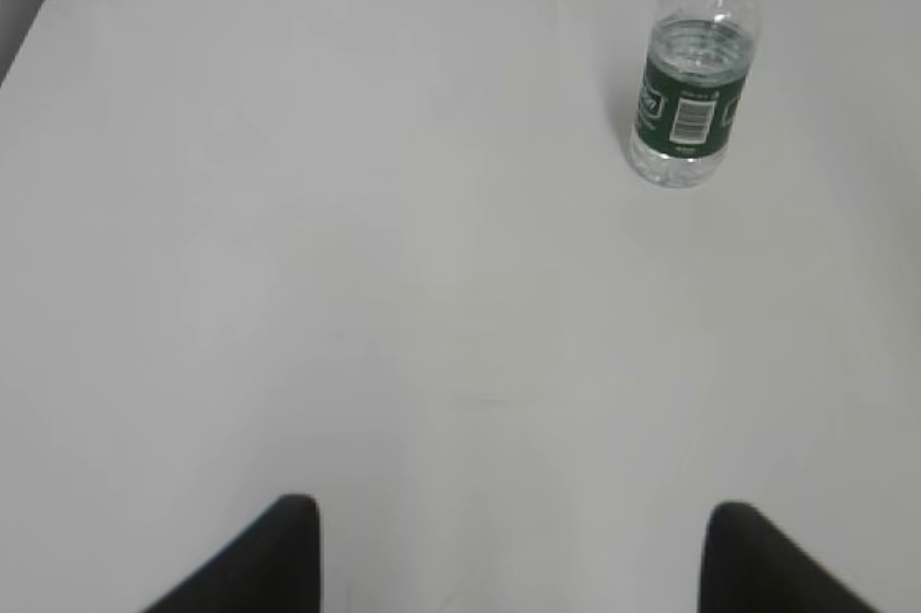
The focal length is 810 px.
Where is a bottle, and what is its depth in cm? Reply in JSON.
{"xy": [708, 19], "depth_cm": 43.6}
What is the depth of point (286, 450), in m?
0.386
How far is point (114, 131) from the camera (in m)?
0.540
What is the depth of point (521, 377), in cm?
41.4
